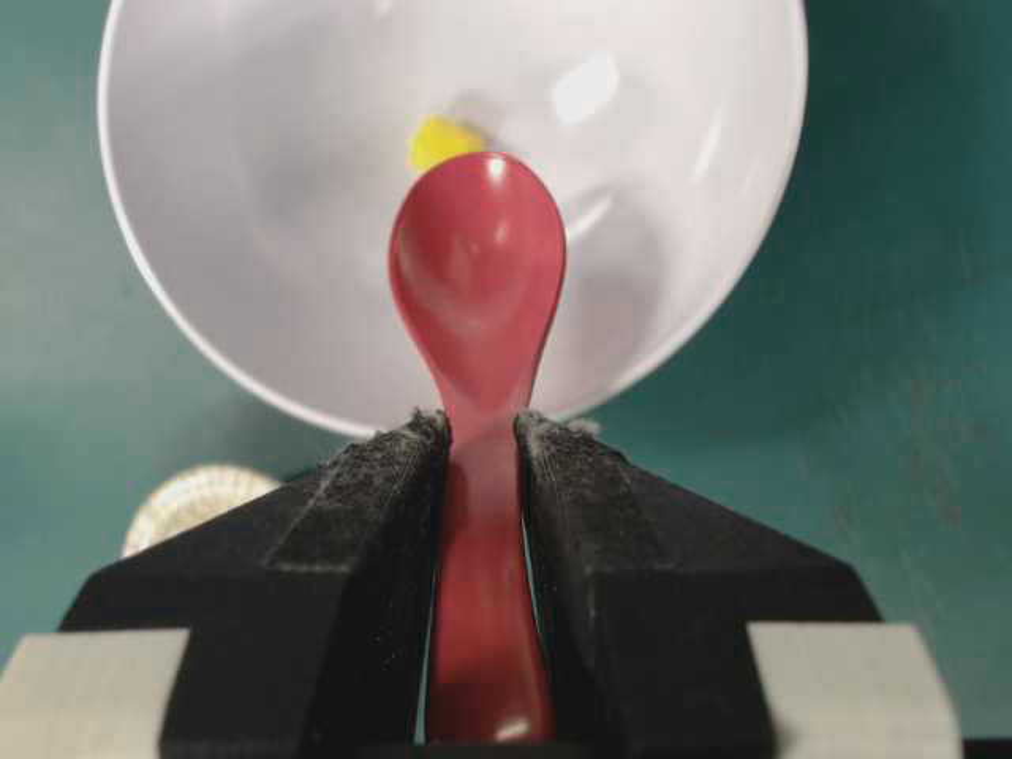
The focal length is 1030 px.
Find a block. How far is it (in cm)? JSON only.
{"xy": [446, 141], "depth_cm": 24.9}
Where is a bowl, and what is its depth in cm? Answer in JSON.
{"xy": [237, 190], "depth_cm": 25.0}
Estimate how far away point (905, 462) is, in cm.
25.7
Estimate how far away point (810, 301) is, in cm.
25.9
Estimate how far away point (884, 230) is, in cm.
25.4
